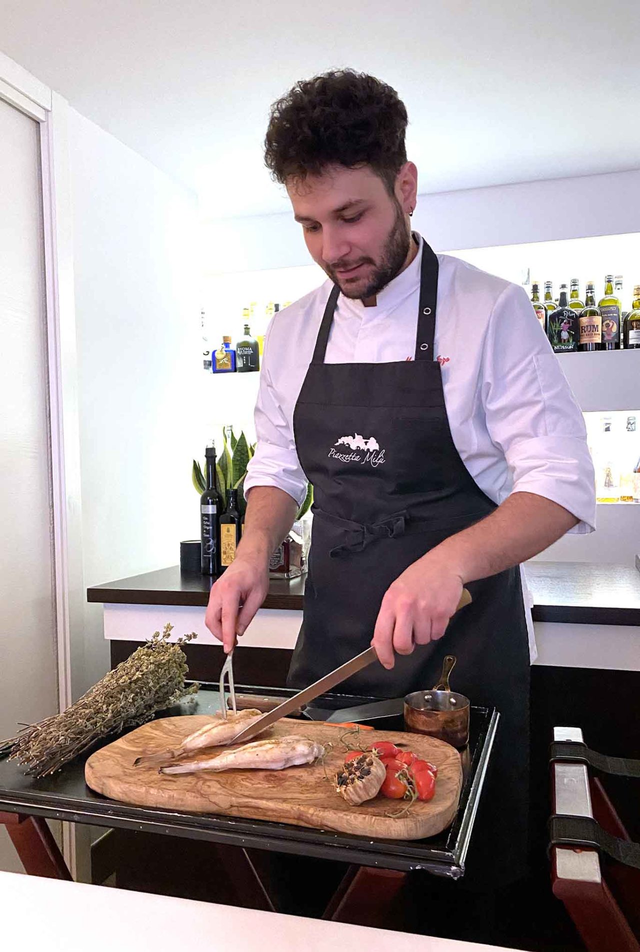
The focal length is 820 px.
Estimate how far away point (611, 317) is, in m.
3.564
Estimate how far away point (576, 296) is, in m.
3.719
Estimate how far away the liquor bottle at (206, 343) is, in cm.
413.3
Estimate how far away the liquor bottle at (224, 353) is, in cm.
401.6
